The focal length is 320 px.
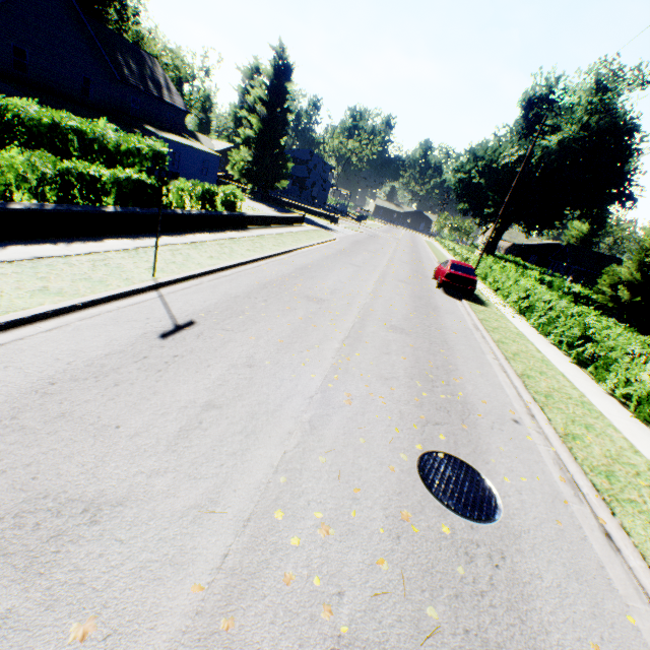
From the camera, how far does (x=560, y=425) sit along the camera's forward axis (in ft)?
22.0

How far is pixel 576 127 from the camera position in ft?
118

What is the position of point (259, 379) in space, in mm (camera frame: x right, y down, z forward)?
(-1067, 885, 5293)

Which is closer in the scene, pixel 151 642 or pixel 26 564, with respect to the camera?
pixel 151 642

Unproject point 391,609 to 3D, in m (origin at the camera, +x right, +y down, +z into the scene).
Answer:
(0.57, 2.42, 2.77)

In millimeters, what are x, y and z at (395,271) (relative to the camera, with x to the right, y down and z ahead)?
(4215, -3184, 19406)

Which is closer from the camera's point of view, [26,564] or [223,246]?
[26,564]

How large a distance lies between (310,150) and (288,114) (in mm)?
29838

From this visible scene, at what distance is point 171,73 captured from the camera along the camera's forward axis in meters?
45.8

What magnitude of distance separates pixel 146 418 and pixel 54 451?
0.88 meters

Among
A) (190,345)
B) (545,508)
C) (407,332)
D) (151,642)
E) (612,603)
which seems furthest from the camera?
(407,332)

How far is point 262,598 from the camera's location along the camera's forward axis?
2574mm

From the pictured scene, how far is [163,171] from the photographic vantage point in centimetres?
683

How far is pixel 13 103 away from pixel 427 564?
18.9 m

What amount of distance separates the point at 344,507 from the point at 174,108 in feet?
147

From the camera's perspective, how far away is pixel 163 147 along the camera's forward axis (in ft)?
42.3

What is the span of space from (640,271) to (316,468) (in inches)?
1349

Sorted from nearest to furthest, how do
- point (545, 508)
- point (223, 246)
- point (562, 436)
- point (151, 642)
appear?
1. point (151, 642)
2. point (545, 508)
3. point (562, 436)
4. point (223, 246)

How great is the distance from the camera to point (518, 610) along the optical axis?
3074mm

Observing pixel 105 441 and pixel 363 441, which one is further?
pixel 363 441

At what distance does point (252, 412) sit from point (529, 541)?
12.3 ft

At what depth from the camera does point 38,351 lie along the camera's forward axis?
4.42 m

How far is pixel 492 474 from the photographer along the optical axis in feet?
15.7
